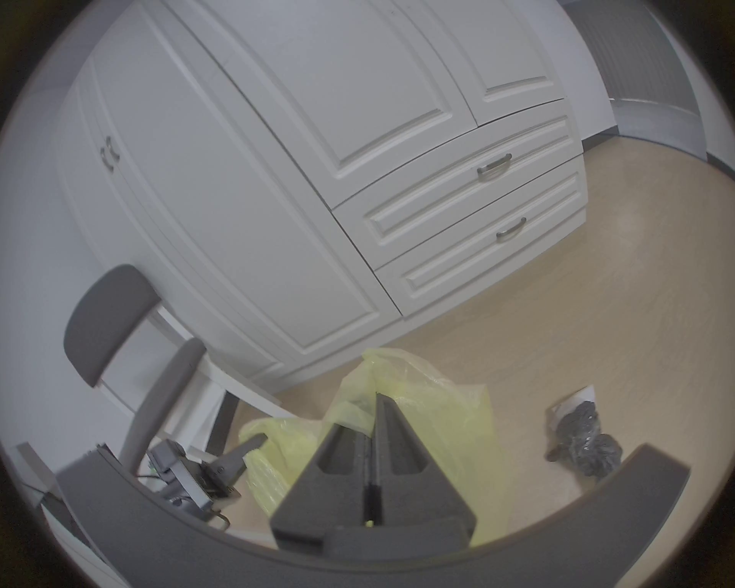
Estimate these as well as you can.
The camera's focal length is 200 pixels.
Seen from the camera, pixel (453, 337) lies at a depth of 539 mm.
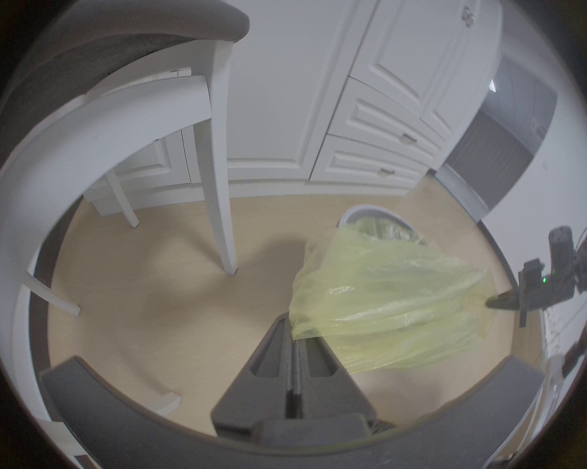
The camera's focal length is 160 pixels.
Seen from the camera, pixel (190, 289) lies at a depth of 325 mm.
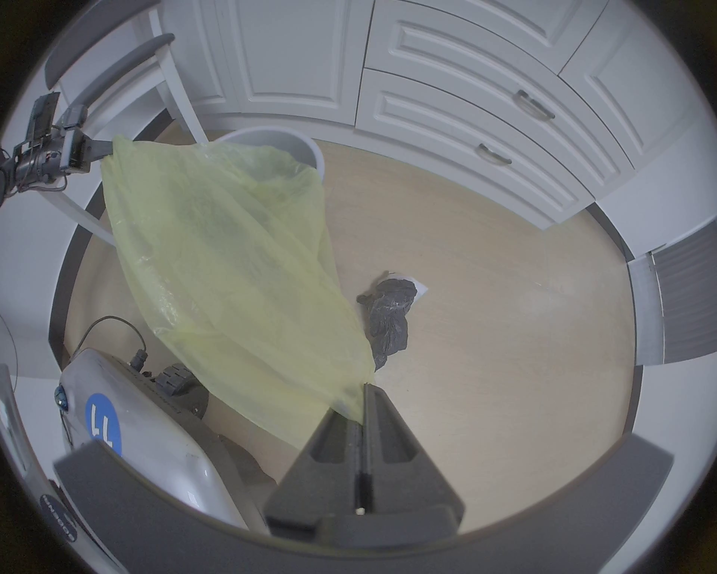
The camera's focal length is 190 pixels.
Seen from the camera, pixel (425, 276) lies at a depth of 461 mm.
